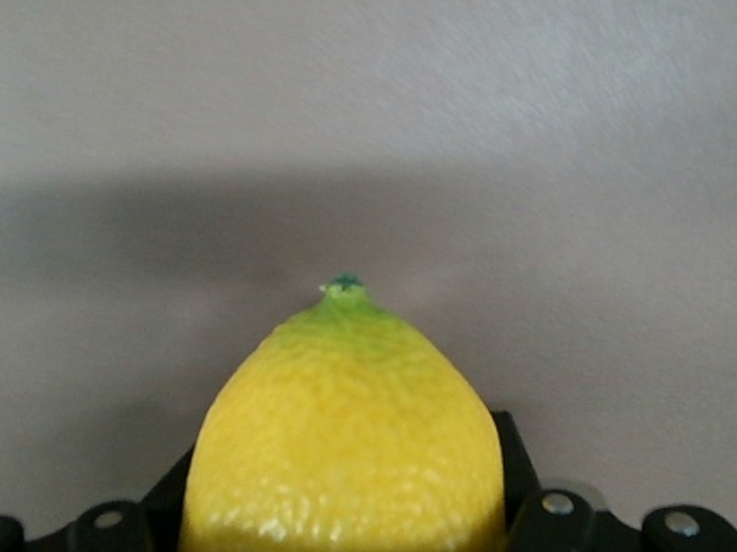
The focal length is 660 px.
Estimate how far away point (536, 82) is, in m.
0.171
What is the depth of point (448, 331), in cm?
17.8
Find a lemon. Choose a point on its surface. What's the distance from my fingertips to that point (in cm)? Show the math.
Where the fingertips would meet: pixel (362, 437), depth: about 16.4 cm
Lemon: pixel (346, 474), depth: about 10.7 cm
Forward = object depth - fingertip depth = 10.7 - 16.4 = -5.7 cm
Right of the fingertips: about 0.1 cm
Down from the fingertips: about -1.5 cm
Total distance = sqrt(forward^2 + right^2 + down^2) = sqrt((-5.7)^2 + 0.1^2 + (-1.5)^2) = 5.9 cm
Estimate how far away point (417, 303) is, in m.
0.177
